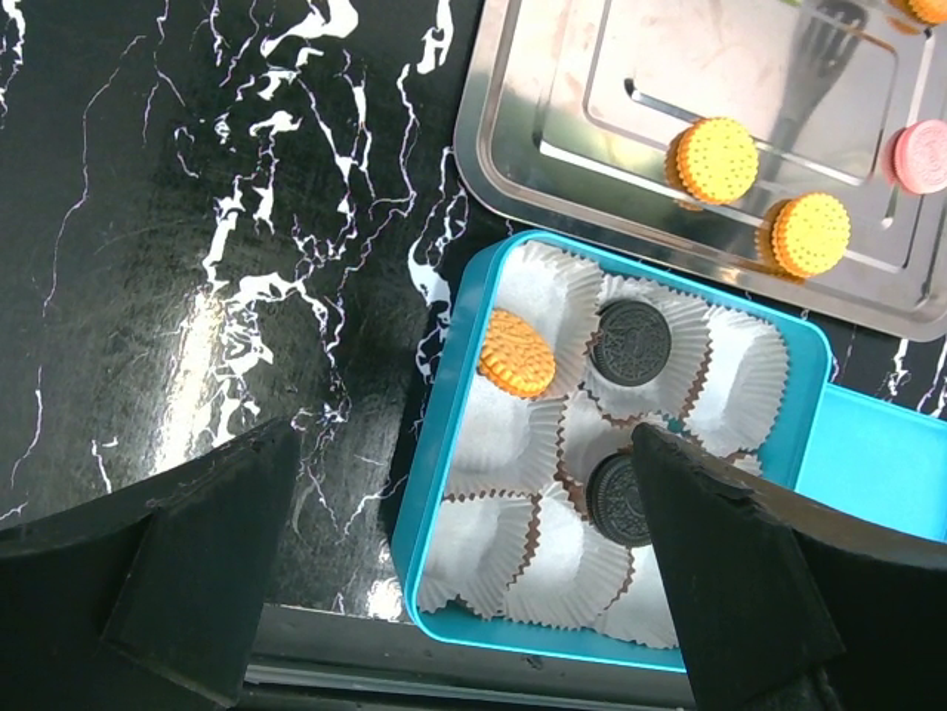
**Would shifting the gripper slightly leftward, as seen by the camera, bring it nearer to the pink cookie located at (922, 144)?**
no

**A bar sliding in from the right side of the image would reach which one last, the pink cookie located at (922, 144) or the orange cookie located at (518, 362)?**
the orange cookie

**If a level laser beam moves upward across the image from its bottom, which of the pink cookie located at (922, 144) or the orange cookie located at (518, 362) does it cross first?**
the orange cookie

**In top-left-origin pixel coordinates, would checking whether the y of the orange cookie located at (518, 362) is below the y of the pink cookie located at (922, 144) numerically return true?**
no

